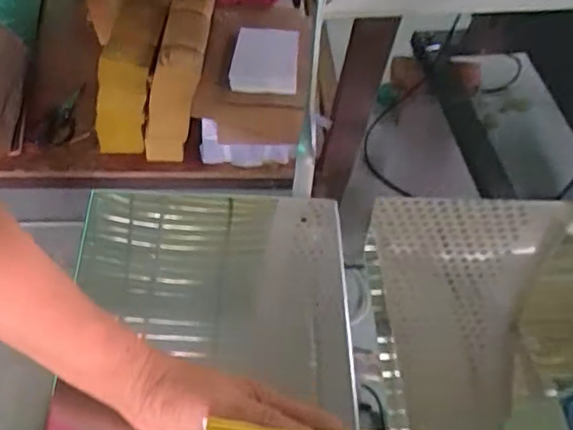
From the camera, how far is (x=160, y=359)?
14.03 inches

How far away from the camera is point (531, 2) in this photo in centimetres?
68.8

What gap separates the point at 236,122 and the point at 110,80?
24.5cm

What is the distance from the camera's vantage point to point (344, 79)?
928 mm

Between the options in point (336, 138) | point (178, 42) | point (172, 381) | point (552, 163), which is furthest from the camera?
point (552, 163)

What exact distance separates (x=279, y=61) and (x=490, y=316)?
0.564 metres

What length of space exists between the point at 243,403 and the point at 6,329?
6.41 inches

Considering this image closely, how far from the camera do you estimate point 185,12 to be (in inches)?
39.71

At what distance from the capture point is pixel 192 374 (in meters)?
0.355

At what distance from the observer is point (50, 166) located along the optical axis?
1.042 metres

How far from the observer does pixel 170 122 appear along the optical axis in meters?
1.023

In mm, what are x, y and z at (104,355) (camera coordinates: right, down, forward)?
(-119, 92, 349)

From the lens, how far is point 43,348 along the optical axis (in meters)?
0.350

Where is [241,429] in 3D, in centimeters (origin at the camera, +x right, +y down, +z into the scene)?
(-2.7, 11.5, 30.3)

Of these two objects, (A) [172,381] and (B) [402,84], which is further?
(B) [402,84]

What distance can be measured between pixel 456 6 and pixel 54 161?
2.457 ft

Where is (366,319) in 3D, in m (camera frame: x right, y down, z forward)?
(0.160, 0.232, 1.309)

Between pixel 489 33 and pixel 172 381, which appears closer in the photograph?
pixel 172 381

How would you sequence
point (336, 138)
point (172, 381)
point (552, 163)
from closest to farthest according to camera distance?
point (172, 381) < point (336, 138) < point (552, 163)

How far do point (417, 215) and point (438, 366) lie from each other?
33.6 cm

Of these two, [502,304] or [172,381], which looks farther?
[502,304]

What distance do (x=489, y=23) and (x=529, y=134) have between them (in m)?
0.495

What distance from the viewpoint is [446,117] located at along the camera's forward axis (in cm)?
154.6
